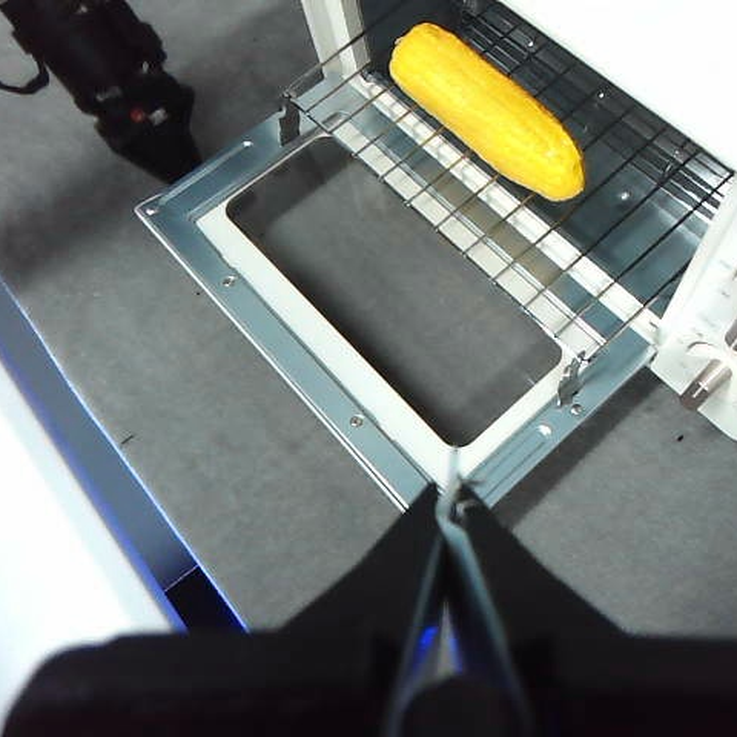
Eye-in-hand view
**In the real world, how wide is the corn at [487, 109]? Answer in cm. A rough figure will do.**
4 cm.

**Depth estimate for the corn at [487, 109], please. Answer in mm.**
358 mm.

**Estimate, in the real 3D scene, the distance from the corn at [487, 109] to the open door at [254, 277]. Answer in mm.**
170 mm.

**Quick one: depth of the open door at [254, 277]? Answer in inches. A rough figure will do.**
17 in.

